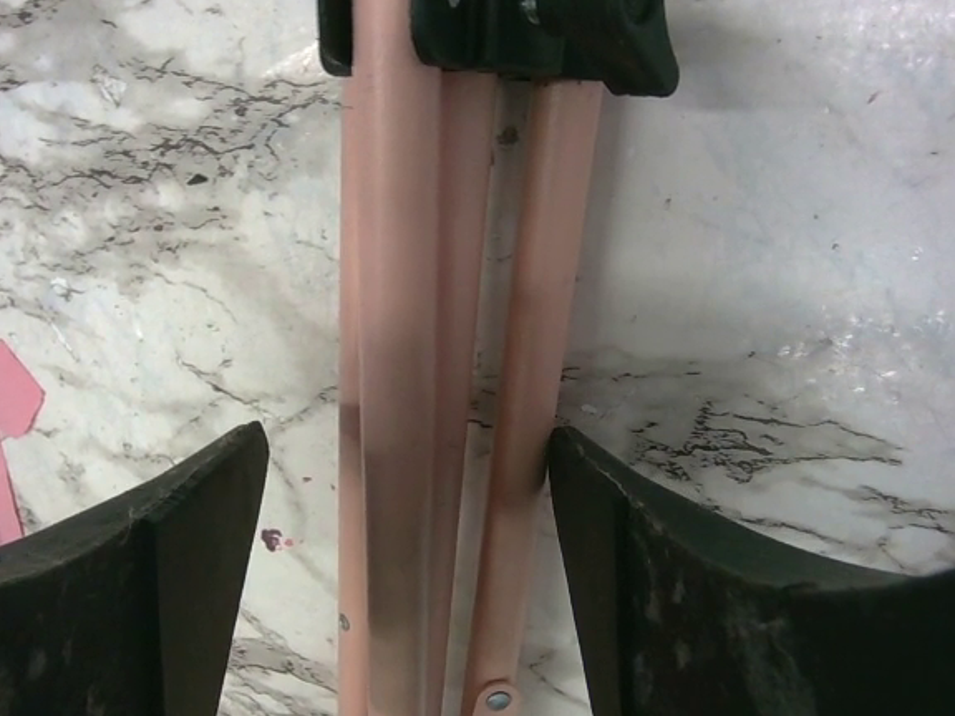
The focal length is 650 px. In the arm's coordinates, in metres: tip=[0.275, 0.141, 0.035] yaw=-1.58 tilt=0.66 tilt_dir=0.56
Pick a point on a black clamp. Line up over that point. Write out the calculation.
Black clamp: at (514, 15)
Where the gripper would land: (440, 406)
Offset right in the image ≈ 0.028 m
Offset up in the image ≈ 0.083 m
Image right, in the arm's axes = (cos(yaw), sin(yaw)) = (cos(-1.58), sin(-1.58)) = (-0.009, -1.000)
Image up, in the arm's axes = (-sin(yaw), cos(yaw)) = (1.000, -0.009)
Move = offset right × image right + offset up × image up = 0.028 × (-0.009, -1.000) + 0.083 × (1.000, -0.009) = (0.083, -0.029) m
Target = tip + move = (0.275, 0.141) + (0.083, -0.029) = (0.358, 0.112) m
Distance to move = √(0.083² + (-0.029)²) = 0.088 m
Lined up before the move (within 0.02 m)? 0.088 ≥ 0.02, so no
